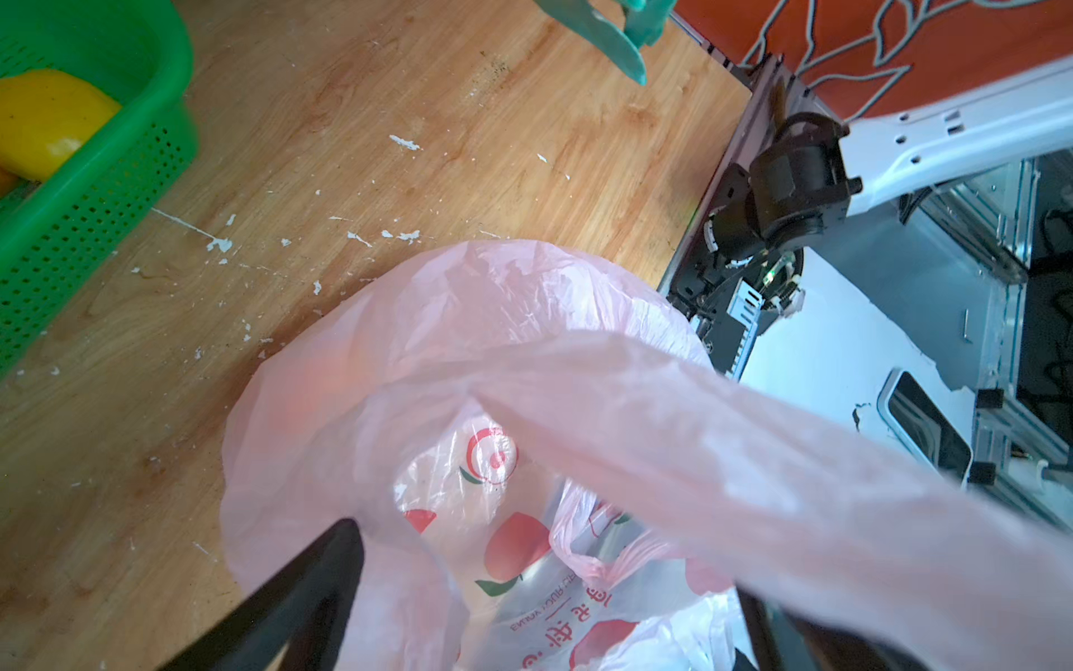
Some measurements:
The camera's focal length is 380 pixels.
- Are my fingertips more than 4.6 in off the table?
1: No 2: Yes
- 2
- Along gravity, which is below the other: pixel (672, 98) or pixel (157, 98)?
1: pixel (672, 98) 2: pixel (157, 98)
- 1
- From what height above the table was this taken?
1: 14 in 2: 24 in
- 1
